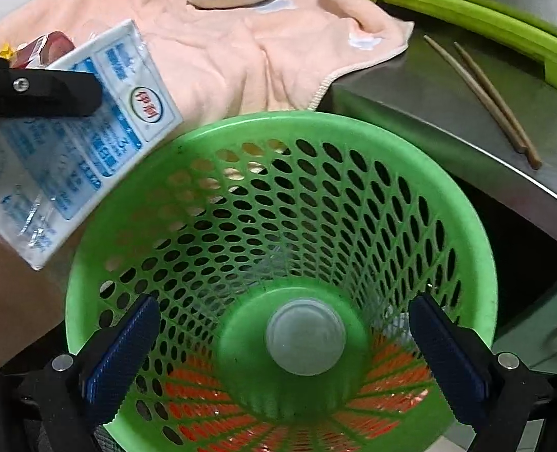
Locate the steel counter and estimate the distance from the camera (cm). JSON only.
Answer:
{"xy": [463, 147], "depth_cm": 18.6}

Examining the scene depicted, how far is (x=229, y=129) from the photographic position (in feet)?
0.839

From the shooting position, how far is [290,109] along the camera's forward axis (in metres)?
0.268

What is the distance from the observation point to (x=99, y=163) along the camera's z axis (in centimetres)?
12.3

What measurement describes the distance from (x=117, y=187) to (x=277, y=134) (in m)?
0.138

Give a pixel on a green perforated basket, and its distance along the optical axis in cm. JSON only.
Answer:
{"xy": [283, 286], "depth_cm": 40.5}

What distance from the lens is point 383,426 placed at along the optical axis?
0.139 m

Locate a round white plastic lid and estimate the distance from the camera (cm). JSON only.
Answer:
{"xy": [305, 338], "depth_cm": 36.7}

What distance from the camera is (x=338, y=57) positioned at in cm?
24.8

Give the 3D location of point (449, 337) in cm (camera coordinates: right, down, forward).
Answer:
(5.2, 3.5, 8.2)

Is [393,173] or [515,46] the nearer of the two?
[393,173]

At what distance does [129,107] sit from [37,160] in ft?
0.163

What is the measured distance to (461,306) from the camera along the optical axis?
160 millimetres

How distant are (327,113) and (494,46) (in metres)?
0.294

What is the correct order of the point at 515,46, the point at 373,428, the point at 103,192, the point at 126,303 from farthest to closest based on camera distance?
the point at 515,46 > the point at 126,303 > the point at 373,428 > the point at 103,192

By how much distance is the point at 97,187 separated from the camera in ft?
0.408

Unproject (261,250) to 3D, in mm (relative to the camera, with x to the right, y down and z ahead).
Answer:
(-19, 27, 354)

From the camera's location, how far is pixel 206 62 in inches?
10.36

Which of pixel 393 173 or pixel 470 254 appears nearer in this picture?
pixel 470 254

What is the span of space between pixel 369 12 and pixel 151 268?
0.354 metres
